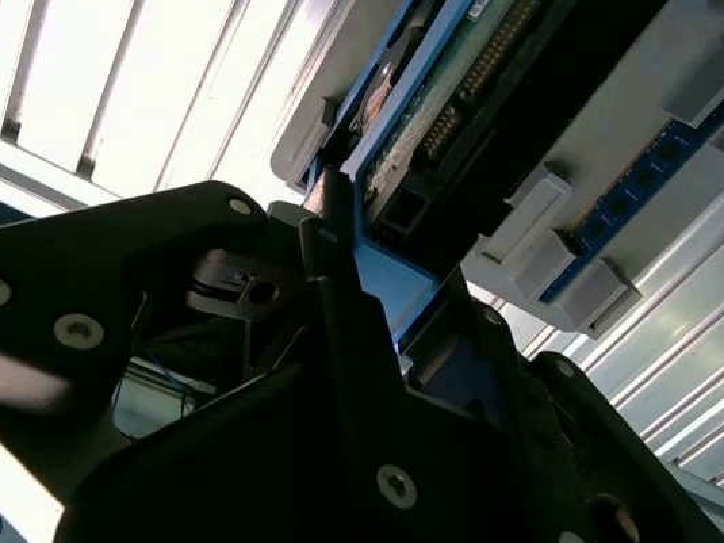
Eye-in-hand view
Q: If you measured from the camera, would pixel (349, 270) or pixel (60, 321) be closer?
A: pixel (60, 321)
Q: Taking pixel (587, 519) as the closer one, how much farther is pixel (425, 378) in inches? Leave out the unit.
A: 2.0
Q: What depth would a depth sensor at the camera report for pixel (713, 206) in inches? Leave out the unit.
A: 11.4
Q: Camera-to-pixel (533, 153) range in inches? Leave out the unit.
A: 4.6
